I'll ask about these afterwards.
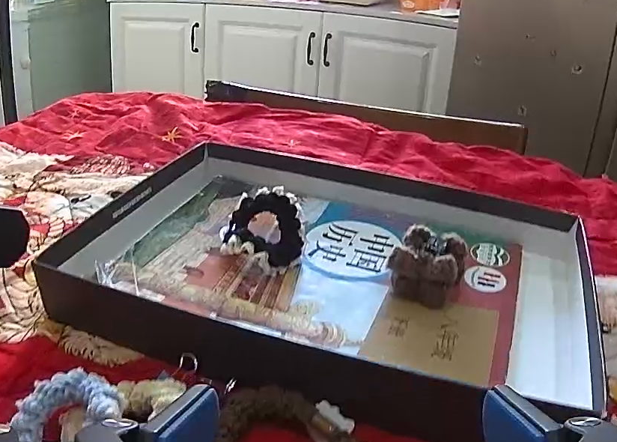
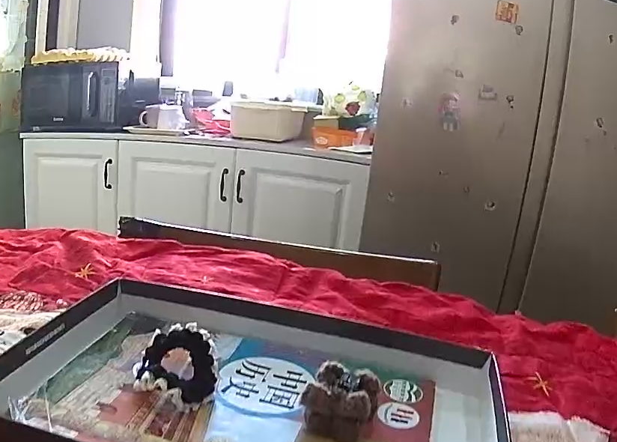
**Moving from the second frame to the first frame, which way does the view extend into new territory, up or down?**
down

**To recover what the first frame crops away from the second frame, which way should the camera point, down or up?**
up

